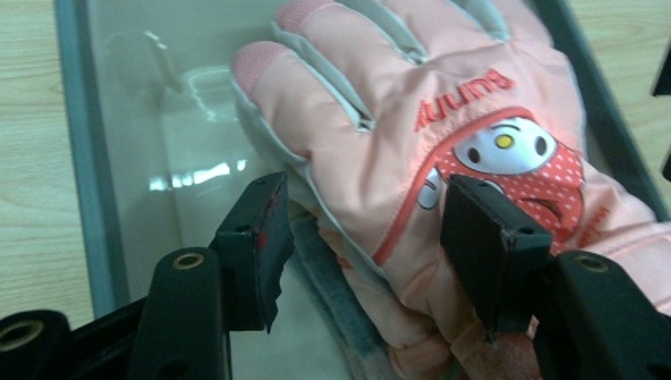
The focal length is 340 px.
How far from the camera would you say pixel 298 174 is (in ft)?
0.32

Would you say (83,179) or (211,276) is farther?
(83,179)

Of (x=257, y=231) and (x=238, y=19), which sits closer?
(x=257, y=231)

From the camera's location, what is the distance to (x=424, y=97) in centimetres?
8.7

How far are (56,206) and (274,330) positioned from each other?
4.55 inches

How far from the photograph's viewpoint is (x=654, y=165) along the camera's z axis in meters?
0.28

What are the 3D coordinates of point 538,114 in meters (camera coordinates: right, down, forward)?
(0.054, -0.020, 0.090)

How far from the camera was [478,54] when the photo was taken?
94 millimetres

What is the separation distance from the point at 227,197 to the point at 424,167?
11.8 cm

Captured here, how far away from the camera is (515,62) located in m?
0.10

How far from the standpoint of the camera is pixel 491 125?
85 mm

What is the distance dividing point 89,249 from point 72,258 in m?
0.10

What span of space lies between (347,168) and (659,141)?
33.0 centimetres

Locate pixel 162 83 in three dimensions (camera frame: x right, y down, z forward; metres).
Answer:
(-0.087, -0.054, 0.172)

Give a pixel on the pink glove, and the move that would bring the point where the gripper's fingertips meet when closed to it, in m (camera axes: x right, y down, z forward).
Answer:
(372, 149), offset (0.001, -0.019, -0.014)

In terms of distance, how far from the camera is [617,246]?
7.7 cm

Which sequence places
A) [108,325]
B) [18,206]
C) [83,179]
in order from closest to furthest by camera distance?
[108,325] → [83,179] → [18,206]

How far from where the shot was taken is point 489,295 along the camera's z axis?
0.07 metres
